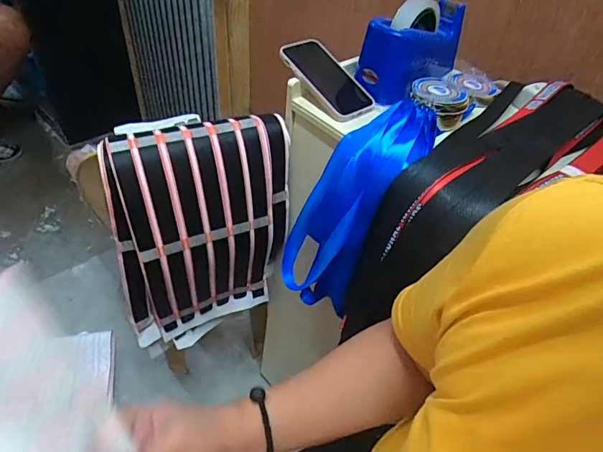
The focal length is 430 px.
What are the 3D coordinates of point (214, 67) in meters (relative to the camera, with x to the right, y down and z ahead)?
(-0.246, -0.453, 1.220)

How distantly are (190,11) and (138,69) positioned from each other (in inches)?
21.07

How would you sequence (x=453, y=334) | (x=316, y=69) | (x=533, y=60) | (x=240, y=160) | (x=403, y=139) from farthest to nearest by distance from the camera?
(x=533, y=60)
(x=316, y=69)
(x=240, y=160)
(x=403, y=139)
(x=453, y=334)

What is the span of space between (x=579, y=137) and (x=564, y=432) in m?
0.509

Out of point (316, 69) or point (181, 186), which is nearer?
point (181, 186)

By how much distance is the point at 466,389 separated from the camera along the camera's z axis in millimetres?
233

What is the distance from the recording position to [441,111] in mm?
572

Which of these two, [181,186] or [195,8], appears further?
[195,8]

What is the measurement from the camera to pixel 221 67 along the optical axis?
1229 mm

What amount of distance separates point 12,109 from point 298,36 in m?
1.186

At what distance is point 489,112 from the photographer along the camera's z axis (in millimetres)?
626

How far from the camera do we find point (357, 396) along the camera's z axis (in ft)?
1.305

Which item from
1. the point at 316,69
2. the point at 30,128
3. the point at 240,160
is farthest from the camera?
the point at 30,128

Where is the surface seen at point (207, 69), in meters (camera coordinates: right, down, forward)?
(-0.275, -0.455, 1.248)

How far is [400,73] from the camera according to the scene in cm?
73.7

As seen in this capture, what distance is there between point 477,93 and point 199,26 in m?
0.729

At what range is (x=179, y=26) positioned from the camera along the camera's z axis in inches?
44.69

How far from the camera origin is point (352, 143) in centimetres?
56.3

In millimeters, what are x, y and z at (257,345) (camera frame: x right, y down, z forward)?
(-117, 316, 1133)

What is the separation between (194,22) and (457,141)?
31.93 inches

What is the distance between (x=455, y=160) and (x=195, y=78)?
1.032 metres

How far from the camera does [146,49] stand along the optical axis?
137.6 cm

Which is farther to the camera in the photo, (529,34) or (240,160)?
(529,34)
